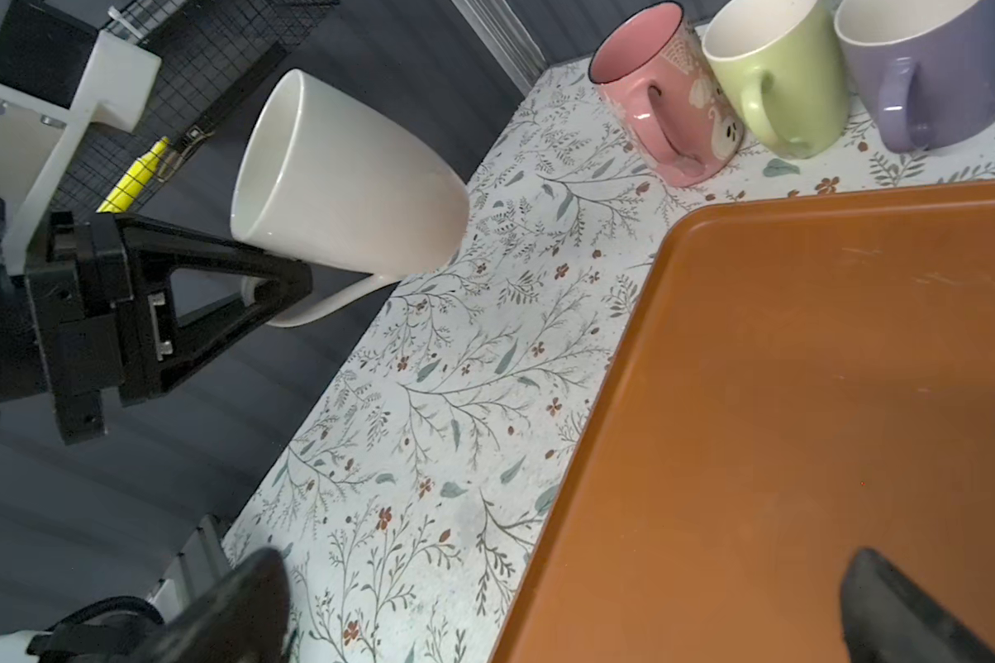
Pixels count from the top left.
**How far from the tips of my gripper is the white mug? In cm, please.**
21.0

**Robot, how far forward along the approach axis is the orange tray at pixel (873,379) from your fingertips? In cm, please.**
17.0

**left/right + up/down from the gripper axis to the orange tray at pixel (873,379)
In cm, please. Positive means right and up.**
[16.4, -9.5]

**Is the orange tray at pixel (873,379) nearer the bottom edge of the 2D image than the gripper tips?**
no

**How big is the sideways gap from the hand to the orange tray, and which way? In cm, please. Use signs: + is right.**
16.4

